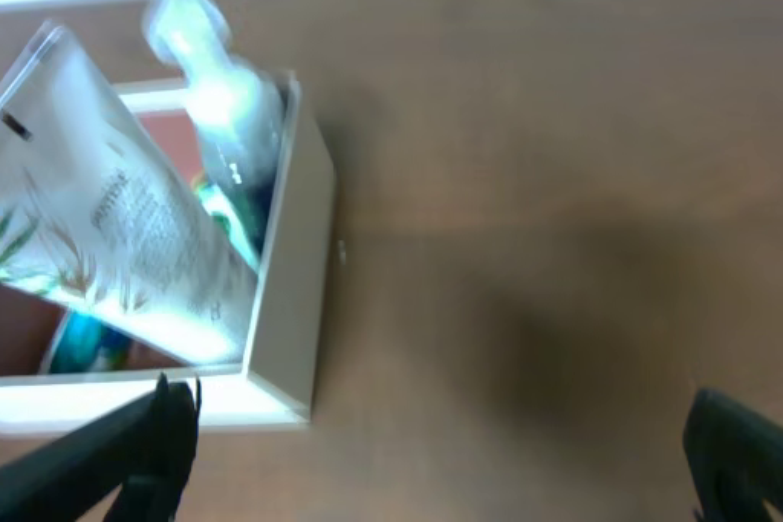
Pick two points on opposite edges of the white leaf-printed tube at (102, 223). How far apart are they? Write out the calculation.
Real span ≈ 6.6 cm
Edge pixels: (17, 289), (173, 170)
Apparent span = sqrt((173 - 17)^2 + (289 - 170)^2) = 196 px
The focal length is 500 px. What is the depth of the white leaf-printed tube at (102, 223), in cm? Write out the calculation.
Depth = focal length * real span / apparent span = 500 * 6.6 / 196 = 16.8 cm
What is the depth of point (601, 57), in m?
0.430
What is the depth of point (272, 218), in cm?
26.0
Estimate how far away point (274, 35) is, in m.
0.488
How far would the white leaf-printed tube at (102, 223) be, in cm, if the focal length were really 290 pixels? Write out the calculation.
Depth = focal length * real span / apparent span = 290 * 6.6 / 196 = 9.8 cm
